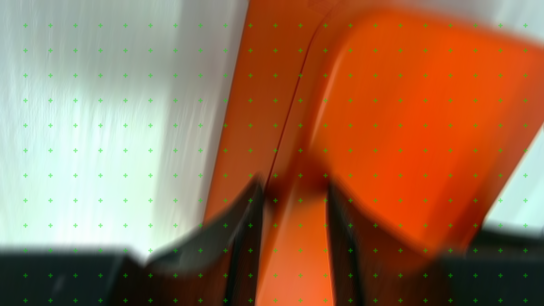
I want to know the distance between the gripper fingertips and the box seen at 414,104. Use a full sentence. The gap from the gripper tips to the box seen at 414,104 is around 5.8 centimeters.
